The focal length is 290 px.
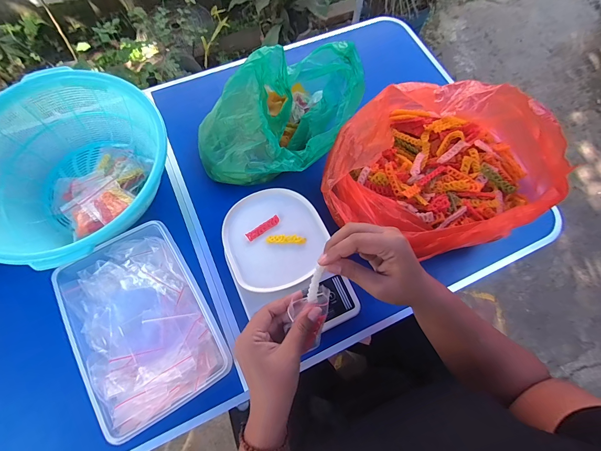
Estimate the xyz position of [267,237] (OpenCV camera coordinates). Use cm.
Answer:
(-5.0, 1.8, 44.6)

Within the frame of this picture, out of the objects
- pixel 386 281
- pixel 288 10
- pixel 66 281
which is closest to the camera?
pixel 386 281

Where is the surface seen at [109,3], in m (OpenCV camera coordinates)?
(-0.943, -1.098, 1.443)

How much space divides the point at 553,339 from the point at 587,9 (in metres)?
1.955

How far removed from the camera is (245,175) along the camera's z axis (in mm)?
482

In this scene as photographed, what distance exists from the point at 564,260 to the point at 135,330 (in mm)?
1459

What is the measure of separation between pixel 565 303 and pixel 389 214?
1.135 metres

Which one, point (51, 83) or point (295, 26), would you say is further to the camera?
point (295, 26)

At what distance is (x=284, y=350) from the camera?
311mm

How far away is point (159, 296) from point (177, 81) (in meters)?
0.441

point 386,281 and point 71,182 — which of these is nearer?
point 386,281

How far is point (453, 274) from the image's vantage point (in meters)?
0.458

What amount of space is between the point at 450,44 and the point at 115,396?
2.067m

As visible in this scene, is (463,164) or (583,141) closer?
(463,164)

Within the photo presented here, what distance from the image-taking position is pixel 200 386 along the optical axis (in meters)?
0.342

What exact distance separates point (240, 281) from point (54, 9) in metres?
1.832

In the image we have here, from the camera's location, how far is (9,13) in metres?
1.313

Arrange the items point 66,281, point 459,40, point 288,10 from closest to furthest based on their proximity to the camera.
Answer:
point 66,281, point 288,10, point 459,40

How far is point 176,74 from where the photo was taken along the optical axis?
1054 mm

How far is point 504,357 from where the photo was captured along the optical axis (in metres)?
0.331

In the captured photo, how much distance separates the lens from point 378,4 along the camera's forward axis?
4.186 feet

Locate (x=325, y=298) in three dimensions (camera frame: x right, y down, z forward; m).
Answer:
(0.030, 0.086, 0.347)

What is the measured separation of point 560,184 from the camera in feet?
1.125
